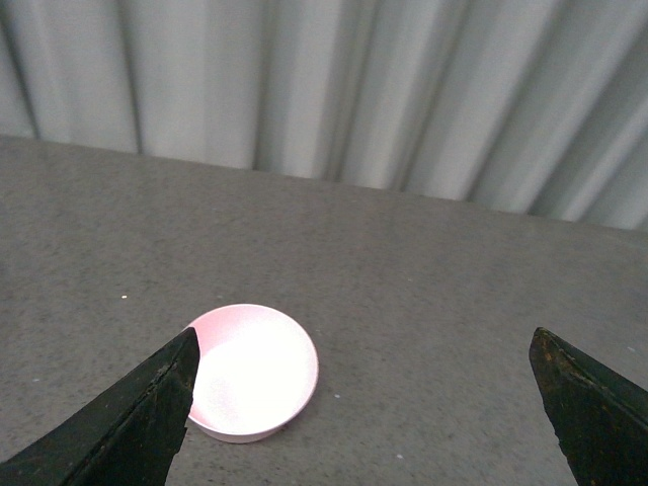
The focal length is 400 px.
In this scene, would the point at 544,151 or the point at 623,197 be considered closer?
the point at 544,151

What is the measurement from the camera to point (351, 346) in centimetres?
42.5

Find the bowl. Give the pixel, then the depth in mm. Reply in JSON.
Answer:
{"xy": [253, 370], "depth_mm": 382}

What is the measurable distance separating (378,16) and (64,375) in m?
0.558

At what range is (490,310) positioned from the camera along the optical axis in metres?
0.505

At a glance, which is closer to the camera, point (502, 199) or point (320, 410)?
point (320, 410)

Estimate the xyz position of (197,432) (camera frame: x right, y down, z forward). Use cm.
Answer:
(-10.5, 15.3, 33.1)

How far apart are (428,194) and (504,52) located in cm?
25.7

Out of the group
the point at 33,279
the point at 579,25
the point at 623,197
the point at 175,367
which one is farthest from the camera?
the point at 623,197

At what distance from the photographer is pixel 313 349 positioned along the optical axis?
355mm

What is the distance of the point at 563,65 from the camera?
1.915 feet

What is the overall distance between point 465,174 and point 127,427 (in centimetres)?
69.9

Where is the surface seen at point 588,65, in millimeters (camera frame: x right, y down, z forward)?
(373, -258, 564)

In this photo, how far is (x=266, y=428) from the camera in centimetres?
30.6

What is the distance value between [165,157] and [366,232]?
0.335 metres

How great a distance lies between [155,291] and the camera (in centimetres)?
43.0

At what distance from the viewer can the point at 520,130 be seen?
660mm

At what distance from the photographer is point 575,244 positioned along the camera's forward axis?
658 mm
